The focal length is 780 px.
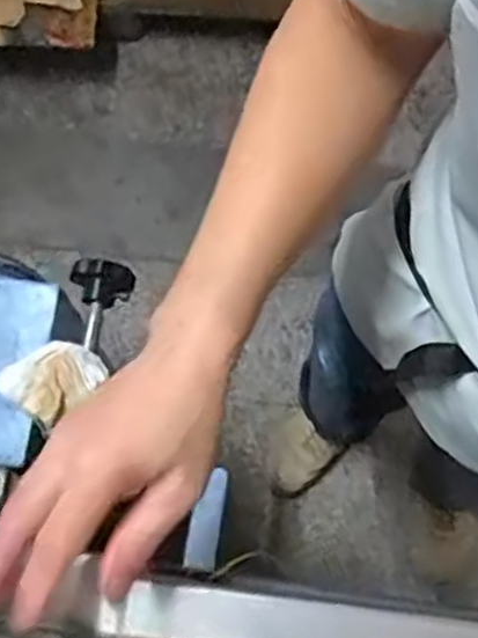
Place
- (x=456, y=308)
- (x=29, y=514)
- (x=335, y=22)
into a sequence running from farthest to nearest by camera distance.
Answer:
1. (x=456, y=308)
2. (x=335, y=22)
3. (x=29, y=514)

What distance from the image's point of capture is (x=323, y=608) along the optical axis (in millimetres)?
427

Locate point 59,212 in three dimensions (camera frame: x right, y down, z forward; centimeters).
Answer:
(-36.5, -21.7, 157.3)

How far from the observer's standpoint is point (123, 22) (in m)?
1.621

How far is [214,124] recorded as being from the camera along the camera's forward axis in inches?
65.96

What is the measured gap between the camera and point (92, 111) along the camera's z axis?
1.695 metres

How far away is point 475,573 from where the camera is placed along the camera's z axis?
1387mm

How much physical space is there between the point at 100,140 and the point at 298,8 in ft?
4.012

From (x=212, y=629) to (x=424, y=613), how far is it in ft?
0.385

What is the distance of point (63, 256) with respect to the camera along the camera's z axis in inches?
61.63

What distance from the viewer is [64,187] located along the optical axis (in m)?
1.580

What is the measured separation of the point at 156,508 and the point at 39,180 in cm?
131.4

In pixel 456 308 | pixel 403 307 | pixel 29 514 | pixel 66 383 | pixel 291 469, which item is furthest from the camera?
pixel 291 469

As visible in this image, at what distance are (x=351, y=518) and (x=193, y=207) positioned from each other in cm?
70.8

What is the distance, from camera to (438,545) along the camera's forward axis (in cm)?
141.2

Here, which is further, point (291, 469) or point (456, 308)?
point (291, 469)

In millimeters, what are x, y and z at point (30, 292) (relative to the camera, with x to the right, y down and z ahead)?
(-187, -24, 692)

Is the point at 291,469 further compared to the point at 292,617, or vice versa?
the point at 291,469

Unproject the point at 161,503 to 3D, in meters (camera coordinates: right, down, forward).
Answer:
(-0.037, 0.088, 0.369)

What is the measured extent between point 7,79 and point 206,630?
1454mm

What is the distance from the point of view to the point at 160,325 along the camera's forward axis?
410 mm

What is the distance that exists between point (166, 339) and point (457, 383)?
8.91 inches

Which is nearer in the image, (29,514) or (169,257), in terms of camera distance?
(29,514)
